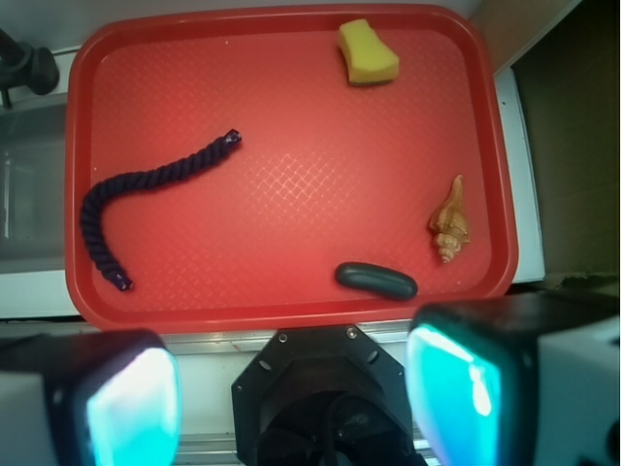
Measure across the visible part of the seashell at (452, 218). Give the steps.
True size: about 3.2 cm
Edges: (429, 221), (466, 217)
Size in pixels = sqrt((466 - 429)^2 + (221 - 217)^2) = 37 px
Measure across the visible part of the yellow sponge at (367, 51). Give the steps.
True size: about 4.1 cm
Edges: (344, 58), (387, 46)
Size in pixels = sqrt((387 - 344)^2 + (58 - 46)^2) = 45 px
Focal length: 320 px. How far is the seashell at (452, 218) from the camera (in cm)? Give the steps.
Depth = focal length * true size / size in pixels = 320 * 3.2 / 37 = 27.7 cm
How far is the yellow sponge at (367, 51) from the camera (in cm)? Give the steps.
Depth = focal length * true size / size in pixels = 320 * 4.1 / 45 = 29.2 cm
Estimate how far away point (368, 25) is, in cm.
28.8
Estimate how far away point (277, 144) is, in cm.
29.2
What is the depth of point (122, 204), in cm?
28.4
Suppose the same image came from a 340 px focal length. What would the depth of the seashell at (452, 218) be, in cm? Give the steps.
Depth = focal length * true size / size in pixels = 340 * 3.2 / 37 = 29.4 cm
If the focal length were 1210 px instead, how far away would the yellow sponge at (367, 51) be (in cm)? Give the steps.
Depth = focal length * true size / size in pixels = 1210 * 4.1 / 45 = 110.2 cm
